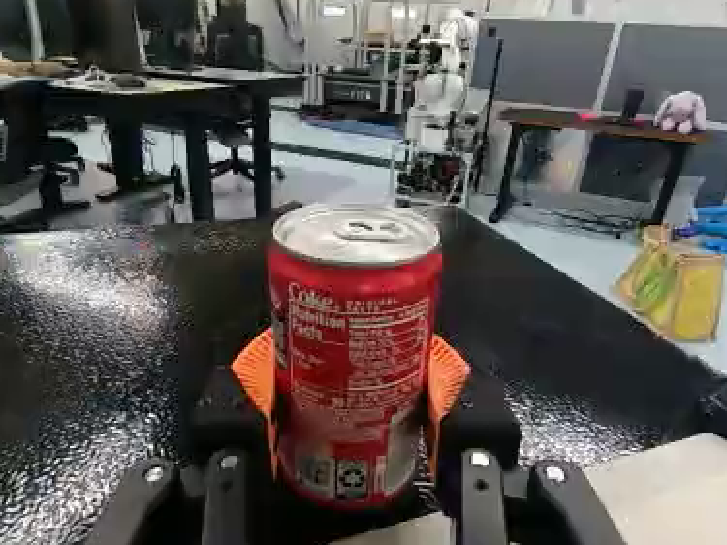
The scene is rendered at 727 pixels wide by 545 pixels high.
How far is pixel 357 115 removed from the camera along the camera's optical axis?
5.84 metres

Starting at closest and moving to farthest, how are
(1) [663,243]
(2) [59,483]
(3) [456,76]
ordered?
(2) [59,483]
(1) [663,243]
(3) [456,76]

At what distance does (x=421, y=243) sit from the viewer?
0.15 m

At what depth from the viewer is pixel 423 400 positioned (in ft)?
0.55

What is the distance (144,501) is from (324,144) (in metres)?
4.75

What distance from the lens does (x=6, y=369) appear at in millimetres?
242

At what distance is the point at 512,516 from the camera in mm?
116

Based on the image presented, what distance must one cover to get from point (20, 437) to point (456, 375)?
19.7 cm

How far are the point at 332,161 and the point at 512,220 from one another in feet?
5.99

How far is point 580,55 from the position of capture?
9.696 feet

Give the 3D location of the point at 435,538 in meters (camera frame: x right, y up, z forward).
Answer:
(0.026, -0.097, 0.169)

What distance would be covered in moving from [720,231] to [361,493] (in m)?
3.40

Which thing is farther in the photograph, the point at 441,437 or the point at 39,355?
the point at 39,355

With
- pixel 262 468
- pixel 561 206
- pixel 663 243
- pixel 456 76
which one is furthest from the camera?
pixel 561 206

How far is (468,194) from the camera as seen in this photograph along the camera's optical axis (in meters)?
2.96

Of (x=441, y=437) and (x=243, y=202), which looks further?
(x=243, y=202)

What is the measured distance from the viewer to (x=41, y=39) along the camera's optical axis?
221.4 cm

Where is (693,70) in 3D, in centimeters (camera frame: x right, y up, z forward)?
(196.2, 120.1, 278.7)

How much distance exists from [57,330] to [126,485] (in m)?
0.20

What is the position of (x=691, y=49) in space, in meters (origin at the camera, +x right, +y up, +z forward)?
(1.929, 1.314, 2.754)

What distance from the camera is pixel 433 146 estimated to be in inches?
115.29
